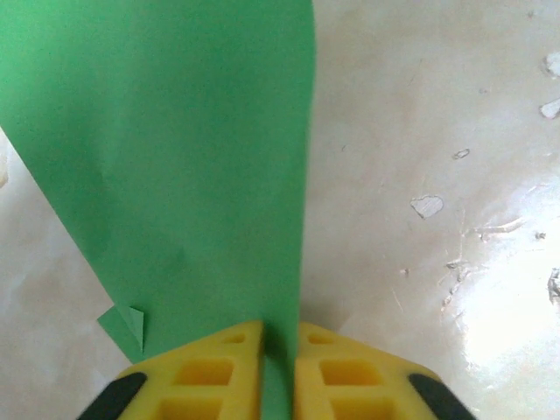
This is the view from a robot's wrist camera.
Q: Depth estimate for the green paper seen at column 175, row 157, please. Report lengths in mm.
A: 113
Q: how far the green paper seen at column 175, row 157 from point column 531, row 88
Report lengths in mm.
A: 102
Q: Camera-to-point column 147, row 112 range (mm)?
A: 114
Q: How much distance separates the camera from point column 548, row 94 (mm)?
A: 86
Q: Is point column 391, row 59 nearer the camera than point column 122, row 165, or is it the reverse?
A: point column 391, row 59
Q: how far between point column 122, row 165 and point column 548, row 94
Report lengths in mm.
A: 127
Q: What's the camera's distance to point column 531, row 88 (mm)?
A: 86
